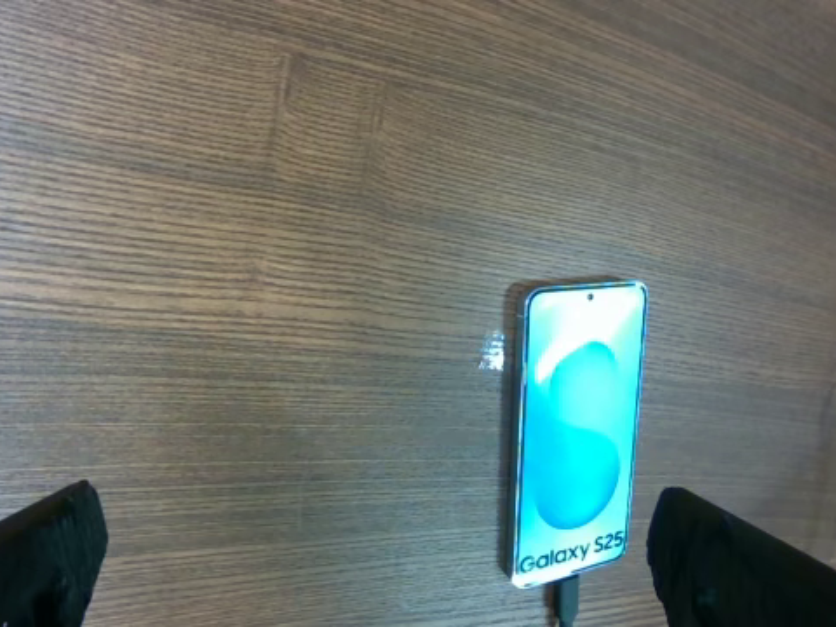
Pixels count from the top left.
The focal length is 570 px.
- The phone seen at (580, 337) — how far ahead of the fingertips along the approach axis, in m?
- 0.157 m.
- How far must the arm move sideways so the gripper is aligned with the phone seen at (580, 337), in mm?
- Right 90 mm.
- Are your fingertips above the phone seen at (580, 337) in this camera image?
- No.
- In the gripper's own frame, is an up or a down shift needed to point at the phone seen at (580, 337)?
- Down.
